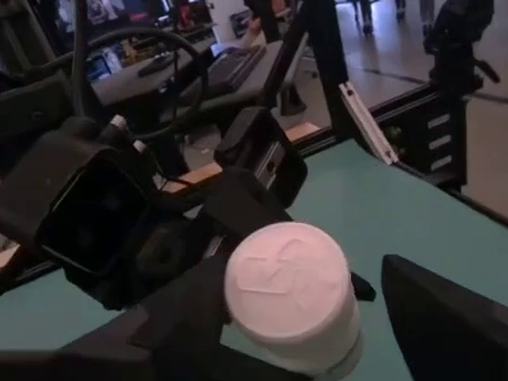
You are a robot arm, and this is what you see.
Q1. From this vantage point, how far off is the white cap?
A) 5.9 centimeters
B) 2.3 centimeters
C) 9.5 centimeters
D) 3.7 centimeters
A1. C

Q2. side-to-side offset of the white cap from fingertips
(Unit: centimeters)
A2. 0.6 centimeters left

